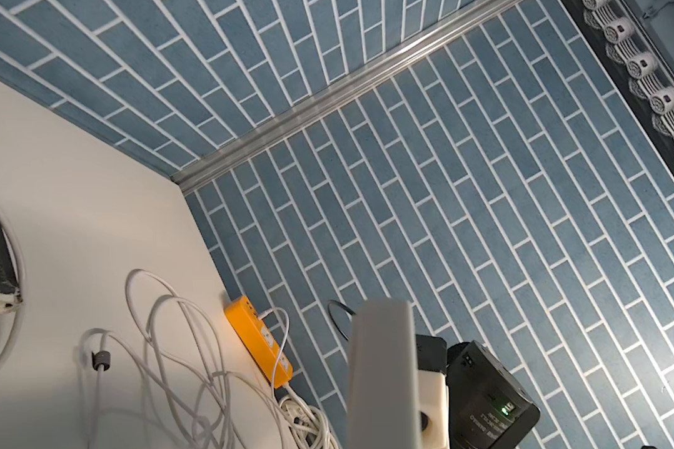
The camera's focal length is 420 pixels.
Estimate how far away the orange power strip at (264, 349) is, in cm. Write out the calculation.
Physical size ≈ 15.9 cm
Opposite edges: (233, 301), (286, 383)
Size in the image = √((286 - 233)² + (383 - 301)²) = 98 px
Distance = focal length × physical size / size in the image = 420 × 15.9 / 98 = 68.1 cm
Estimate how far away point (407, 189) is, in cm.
80.6
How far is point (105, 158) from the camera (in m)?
0.547
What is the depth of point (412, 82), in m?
0.824
